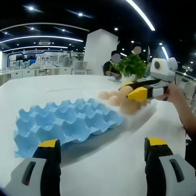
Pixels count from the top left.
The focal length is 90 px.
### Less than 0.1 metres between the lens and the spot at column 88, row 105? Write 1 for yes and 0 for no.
0

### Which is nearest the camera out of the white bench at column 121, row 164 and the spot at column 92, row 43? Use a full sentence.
Comparing the white bench at column 121, row 164 with the spot at column 92, row 43, the nearer to the camera is the white bench at column 121, row 164.

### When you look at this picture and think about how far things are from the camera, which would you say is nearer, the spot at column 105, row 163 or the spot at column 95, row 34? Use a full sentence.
Of the spot at column 105, row 163 and the spot at column 95, row 34, the shallower in depth is the spot at column 105, row 163.

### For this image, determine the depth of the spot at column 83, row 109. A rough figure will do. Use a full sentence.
The spot at column 83, row 109 sits 0.22 metres from the camera.

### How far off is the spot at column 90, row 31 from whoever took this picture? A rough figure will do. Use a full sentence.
The spot at column 90, row 31 is at a depth of 3.29 metres.

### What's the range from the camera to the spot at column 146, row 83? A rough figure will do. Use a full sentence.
The spot at column 146, row 83 appears at a camera distance of 0.23 metres.

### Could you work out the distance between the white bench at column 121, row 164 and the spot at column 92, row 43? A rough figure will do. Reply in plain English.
Straight-line distance, the white bench at column 121, row 164 to the spot at column 92, row 43: 4.11 metres.

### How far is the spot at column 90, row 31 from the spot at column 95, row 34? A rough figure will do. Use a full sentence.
The Euclidean distance from the spot at column 90, row 31 to the spot at column 95, row 34 measures 0.56 metres.

